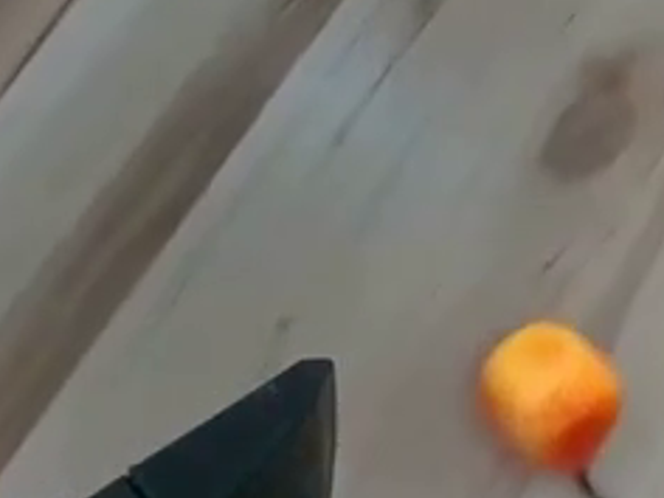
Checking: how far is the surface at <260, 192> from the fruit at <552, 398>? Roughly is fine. 3 inches.
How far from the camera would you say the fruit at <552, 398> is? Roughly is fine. 7 inches.
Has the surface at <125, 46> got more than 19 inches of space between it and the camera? No.
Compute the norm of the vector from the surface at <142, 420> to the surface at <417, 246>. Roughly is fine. 3 inches.
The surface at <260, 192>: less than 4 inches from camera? No.
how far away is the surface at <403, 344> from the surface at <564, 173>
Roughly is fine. 2 inches.
